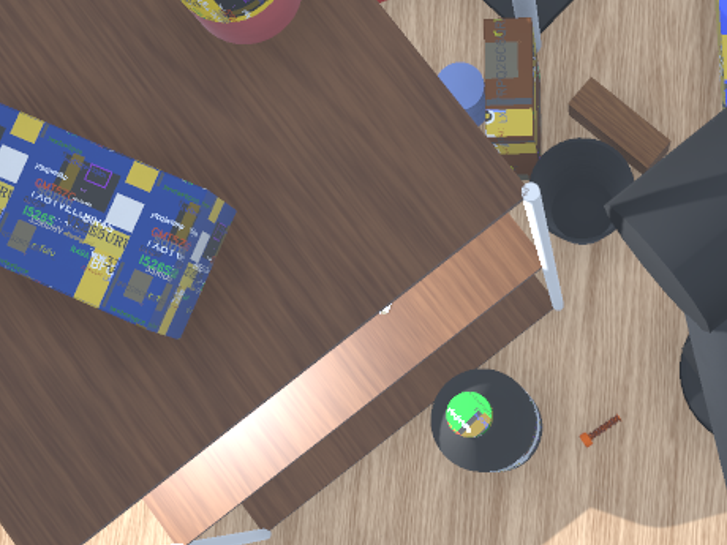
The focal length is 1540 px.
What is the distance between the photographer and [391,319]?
1.06 meters

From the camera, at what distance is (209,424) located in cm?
79.3

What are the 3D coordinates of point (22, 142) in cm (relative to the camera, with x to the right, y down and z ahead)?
(-16.5, -6.3, 76.2)

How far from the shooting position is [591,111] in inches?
50.81

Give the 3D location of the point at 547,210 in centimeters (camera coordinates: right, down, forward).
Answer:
(15.6, -5.2, 130.0)

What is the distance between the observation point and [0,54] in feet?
2.74

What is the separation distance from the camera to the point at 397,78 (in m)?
0.80

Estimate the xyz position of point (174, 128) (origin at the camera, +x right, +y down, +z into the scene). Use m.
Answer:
(-0.099, -0.075, 0.816)

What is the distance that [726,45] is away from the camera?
50.64 inches

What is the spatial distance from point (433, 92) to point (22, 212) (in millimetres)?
215

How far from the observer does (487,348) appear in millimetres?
1314

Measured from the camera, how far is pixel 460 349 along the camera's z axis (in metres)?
1.32

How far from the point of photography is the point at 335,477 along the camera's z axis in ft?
4.33
